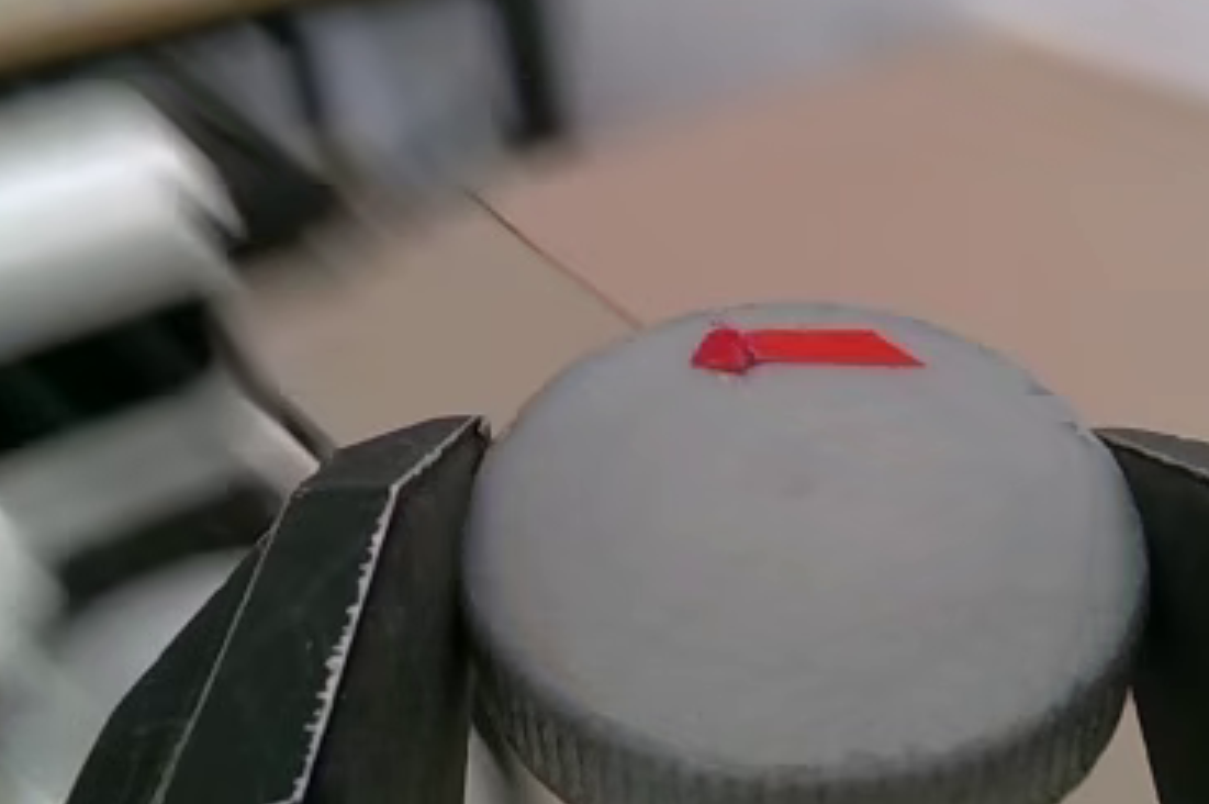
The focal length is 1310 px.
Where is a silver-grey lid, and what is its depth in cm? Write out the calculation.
Pixel: (798, 588)
Endpoints: (466, 593), (1144, 593)
Size in the image = 1144 − 466 = 678 px
Actual size ≈ 4.4 cm
Depth = focal length × actual size / size in the image = 1310 × 4.4 / 678 = 8.5 cm
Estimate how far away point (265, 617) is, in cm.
6.9
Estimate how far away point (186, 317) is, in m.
0.18
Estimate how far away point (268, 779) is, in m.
0.06
